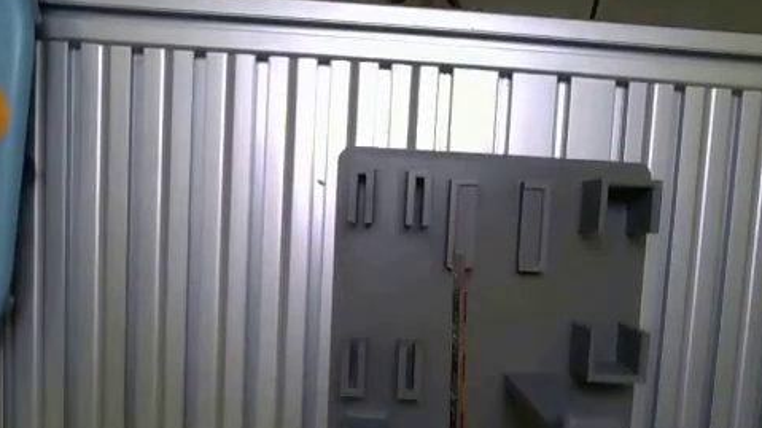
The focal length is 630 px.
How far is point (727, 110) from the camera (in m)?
0.42
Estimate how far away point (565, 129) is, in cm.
41.7
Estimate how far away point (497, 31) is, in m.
0.41
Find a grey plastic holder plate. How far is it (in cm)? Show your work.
Position in the image: (551, 234)
Opposite edges: (332, 310), (637, 323)
Size in the image = √((637 - 332)² + (323 - 310)²) = 305 px
Actual size ≈ 20.5 cm
Depth = focal length · actual size / size in the image = 630 · 20.5 / 305 = 42.3 cm
